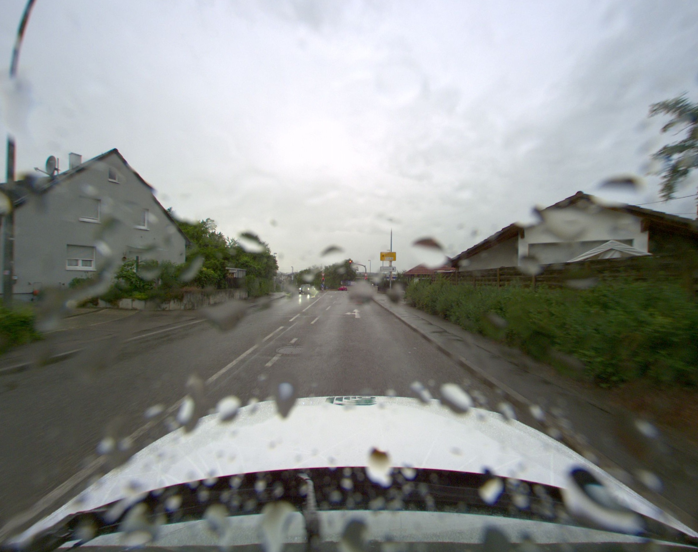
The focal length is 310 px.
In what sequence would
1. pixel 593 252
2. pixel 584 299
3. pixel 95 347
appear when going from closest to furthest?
pixel 584 299, pixel 95 347, pixel 593 252

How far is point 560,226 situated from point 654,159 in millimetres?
9647

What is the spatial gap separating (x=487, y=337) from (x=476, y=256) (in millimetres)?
8855

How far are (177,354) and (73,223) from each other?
15160 mm

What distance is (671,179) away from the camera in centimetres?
377

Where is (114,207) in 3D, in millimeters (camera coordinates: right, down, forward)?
(-13578, -3875, 17695)

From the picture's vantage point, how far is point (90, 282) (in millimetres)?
14752

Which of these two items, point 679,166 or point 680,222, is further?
point 680,222

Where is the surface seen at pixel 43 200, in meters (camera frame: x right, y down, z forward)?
(-15.09, -3.66, 15.10)

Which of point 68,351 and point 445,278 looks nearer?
point 68,351

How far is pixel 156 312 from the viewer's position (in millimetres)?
14054

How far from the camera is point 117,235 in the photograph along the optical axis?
702 inches

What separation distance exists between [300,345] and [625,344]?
5.83m

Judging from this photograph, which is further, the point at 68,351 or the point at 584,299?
the point at 68,351

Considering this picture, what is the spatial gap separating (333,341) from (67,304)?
13.3m

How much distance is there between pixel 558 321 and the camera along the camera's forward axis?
525cm

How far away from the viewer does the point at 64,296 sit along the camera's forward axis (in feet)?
43.9

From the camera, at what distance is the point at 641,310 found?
3.99 metres

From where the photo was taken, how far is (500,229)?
13017 mm

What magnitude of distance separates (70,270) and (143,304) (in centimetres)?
548

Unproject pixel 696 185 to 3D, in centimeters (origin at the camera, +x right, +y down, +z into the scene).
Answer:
(476, -122, 428)

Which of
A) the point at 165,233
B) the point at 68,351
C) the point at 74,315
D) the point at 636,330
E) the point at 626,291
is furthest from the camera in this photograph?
the point at 165,233

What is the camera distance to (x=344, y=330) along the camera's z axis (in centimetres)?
945
